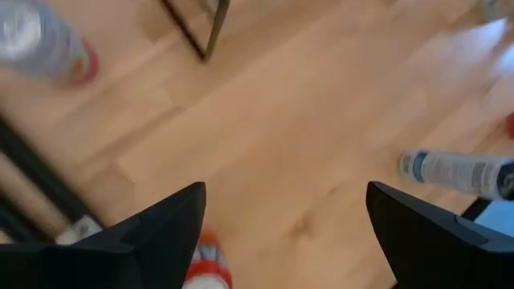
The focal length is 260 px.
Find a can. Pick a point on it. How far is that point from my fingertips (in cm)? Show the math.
Where the fingertips would meet: at (283, 192), depth ~ 11.0 cm
Can: at (479, 175), depth ~ 33.4 cm
Ahead = object depth - fingertip depth = 33.4 - 11.0 = 22.4 cm
Right of the fingertips ~ 27.5 cm
Down from the fingertips ~ 1.7 cm
Total distance = sqrt(ahead**2 + right**2 + down**2) = sqrt(22.4**2 + 27.5**2 + 1.7**2) = 35.5 cm
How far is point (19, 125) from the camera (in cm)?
30.3
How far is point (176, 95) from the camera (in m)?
0.351
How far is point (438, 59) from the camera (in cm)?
47.7
